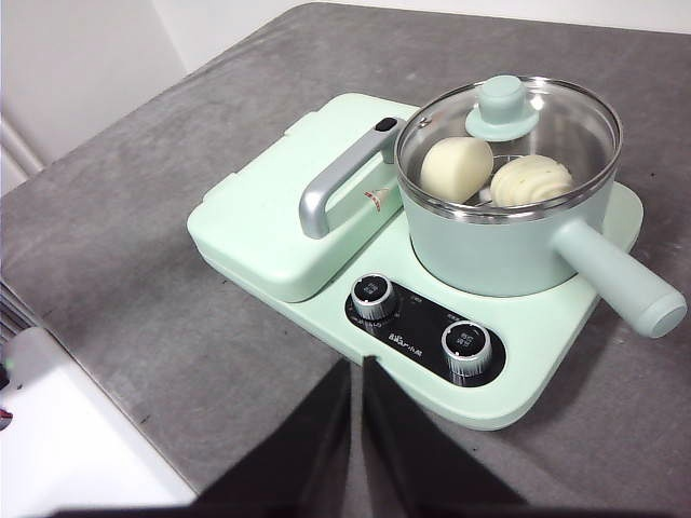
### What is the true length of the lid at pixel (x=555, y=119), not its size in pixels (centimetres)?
It's about 15.4 centimetres long.

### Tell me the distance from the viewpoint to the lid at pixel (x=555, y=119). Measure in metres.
0.376 metres, roughly.

